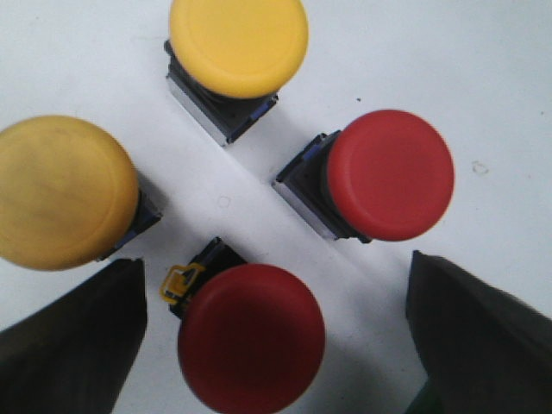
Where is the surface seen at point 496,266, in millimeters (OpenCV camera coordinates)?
(108, 38, 212)

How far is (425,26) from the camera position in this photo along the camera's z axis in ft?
0.698

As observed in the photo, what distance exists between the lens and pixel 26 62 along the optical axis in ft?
0.568

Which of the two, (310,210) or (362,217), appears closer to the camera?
(362,217)

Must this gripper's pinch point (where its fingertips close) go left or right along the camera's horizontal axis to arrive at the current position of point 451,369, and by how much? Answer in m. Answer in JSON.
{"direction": "right", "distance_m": 0.041}

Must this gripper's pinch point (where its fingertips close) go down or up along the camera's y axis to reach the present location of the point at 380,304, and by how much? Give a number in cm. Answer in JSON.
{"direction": "down", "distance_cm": 2.0}

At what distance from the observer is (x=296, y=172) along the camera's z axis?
0.158m

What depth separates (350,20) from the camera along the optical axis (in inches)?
8.06

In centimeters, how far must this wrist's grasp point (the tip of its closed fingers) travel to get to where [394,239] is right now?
4.0

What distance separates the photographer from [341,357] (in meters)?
0.191

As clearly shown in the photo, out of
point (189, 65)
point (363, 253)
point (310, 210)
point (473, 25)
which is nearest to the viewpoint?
point (189, 65)

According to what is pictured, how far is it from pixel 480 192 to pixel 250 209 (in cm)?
11.6

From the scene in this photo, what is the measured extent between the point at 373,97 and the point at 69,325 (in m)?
0.165

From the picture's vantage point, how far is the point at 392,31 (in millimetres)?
209

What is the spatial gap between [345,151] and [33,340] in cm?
8.5

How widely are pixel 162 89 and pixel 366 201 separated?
109 millimetres

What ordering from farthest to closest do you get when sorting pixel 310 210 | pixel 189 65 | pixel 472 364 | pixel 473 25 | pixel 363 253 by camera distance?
pixel 473 25 > pixel 363 253 > pixel 310 210 > pixel 189 65 > pixel 472 364

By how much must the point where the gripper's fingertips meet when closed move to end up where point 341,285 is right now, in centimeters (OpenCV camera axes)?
(3.0, 1.1, 7.8)

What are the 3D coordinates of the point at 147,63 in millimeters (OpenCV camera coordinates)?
(-55, -54, 183)

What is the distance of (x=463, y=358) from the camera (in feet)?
0.306

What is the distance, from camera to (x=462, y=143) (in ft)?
0.697

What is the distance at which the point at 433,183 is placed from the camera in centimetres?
12.4

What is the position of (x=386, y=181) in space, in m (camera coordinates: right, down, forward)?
(0.031, -0.002, 0.121)

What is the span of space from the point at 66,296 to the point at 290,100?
132 mm

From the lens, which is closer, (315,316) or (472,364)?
(472,364)

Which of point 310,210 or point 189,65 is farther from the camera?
point 310,210

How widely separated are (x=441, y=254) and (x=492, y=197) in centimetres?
4.0
